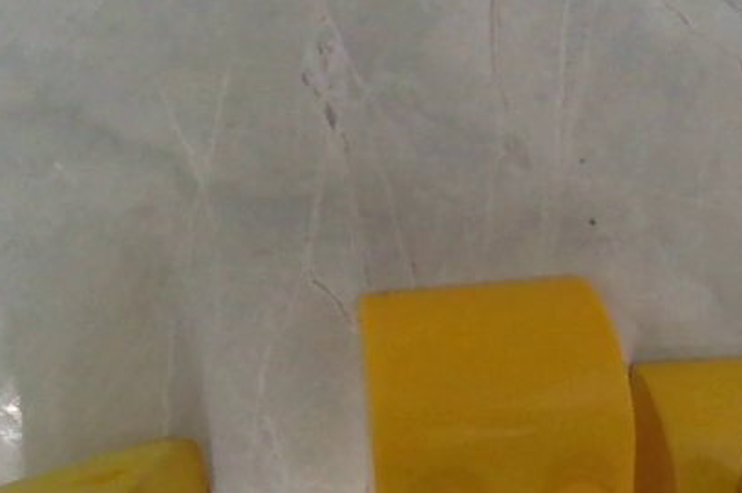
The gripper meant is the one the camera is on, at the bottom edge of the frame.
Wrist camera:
To get the yellow-orange plastic brick located at column 501, row 417 straight ahead of the gripper, up or down in its camera view? Up, as the camera sees it.
